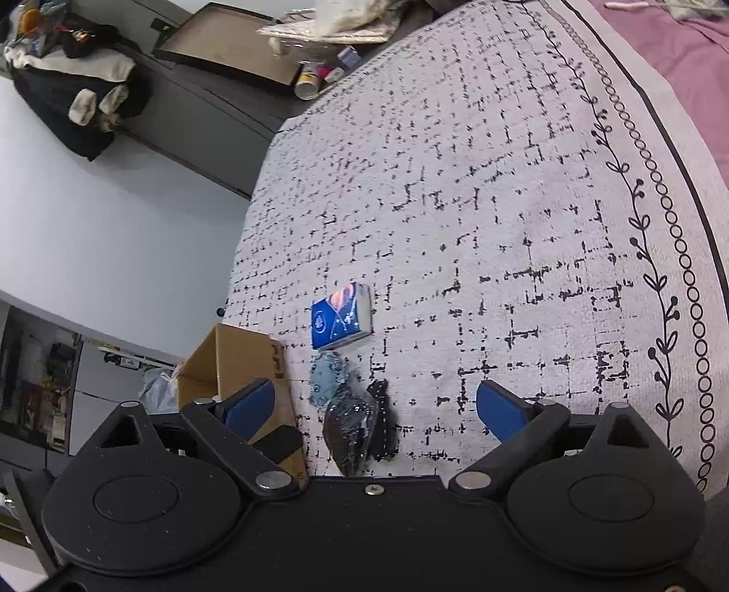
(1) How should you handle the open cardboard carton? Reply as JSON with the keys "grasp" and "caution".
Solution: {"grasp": "pinch one upright cardboard wall near its top edge", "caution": "grip gently so the cardboard doesn't crumple, and keep it level in case there is something inside"}
(2) how much behind pixel x=564, y=224 is pixel x=323, y=258
Answer in cm. Roughly is fine. Spell it out.
Solution: Twenty centimetres
(3) Can you tell how far pixel x=529, y=289 is from the camera, in cm? Roughly is fine. Spell it out.
Solution: Twenty-two centimetres
(4) Let me know the depth of the tissue pack at x=340, y=317. Answer in cm. Roughly is fine. Spell it out.
Solution: Thirty-two centimetres
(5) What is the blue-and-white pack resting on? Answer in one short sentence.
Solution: It is resting on a white cloth with a black broken-line pattern.
(6) Along the viewing direction, how far away is the box at x=237, y=360, in cm? Roughly is fine. Spell it out.
Solution: Thirty-five centimetres
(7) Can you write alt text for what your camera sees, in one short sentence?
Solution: A black gripper with blue finger pads reaches over a patterned white cloth holding a few small items, in a cluttered room.
